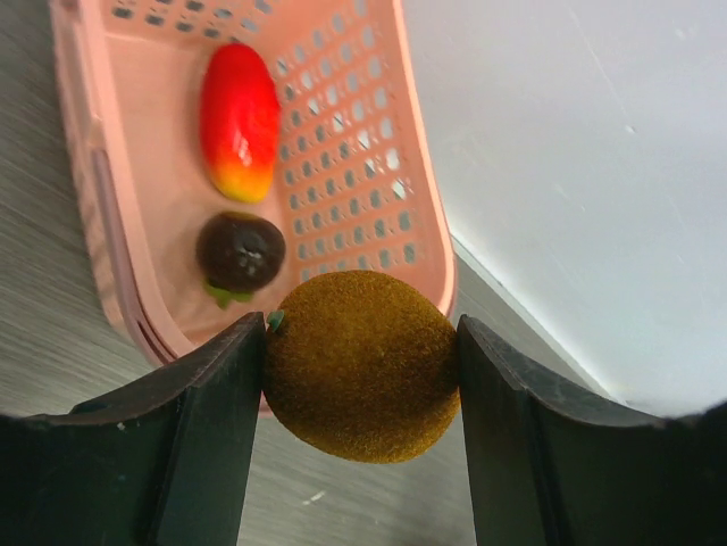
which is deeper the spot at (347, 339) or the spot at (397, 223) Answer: The spot at (397, 223), I'd say.
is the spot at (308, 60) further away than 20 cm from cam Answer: yep
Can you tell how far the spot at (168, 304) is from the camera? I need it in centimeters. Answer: Estimated at 32.9 cm.
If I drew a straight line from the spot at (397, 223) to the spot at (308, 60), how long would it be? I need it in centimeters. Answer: About 15.5 cm.
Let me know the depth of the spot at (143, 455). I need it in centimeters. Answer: 6.6 cm or so.
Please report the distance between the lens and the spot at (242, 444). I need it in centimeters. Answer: The camera is 12.0 cm from the spot at (242, 444).
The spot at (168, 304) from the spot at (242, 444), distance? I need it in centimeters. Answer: Just about 23.9 cm.
